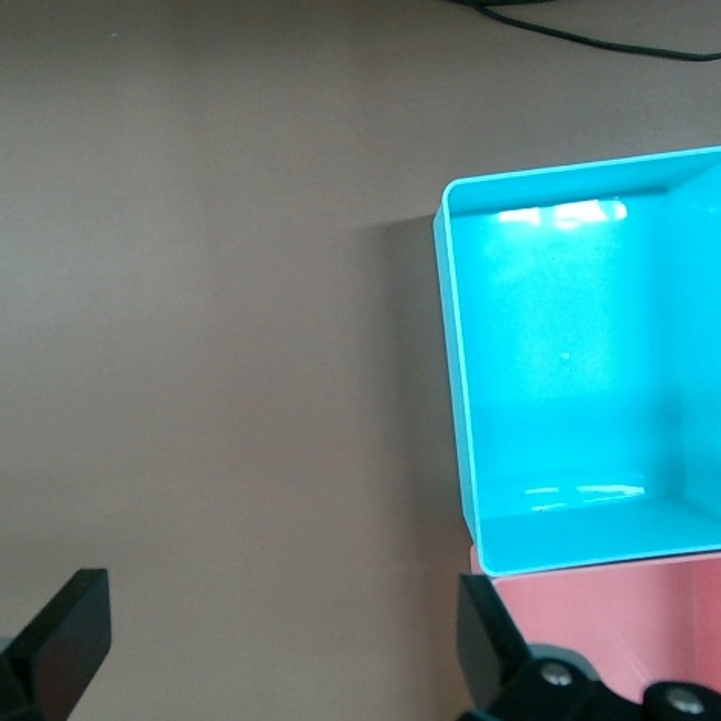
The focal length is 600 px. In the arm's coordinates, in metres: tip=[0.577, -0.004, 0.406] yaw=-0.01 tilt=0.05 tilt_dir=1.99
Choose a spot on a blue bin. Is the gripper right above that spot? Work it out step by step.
Blue bin: pixel (462, 385)
Going straight down, the gripper lands at: (320, 401)
Gap right in the picture ≈ 0.117 m
Gap up in the picture ≈ 0.023 m
Picture right, in the arm's axes = (cos(yaw), sin(yaw)) = (cos(-0.01), sin(-0.01)) = (1.000, -0.010)
Picture up, in the arm's axes = (-sin(yaw), cos(yaw)) = (0.010, 1.000)
Move = gap right * picture right + gap up * picture up = 0.117 * (1.000, -0.010) + 0.023 * (0.010, 1.000) = (0.117, 0.022) m
Target = tip + move = (0.577, -0.004) + (0.117, 0.022) = (0.694, 0.018) m
Length of the move = sqrt(0.117^2 + 0.022^2) = 0.119 m
Lined up (within 0.02 m)? 0.119 >= 0.02, so no
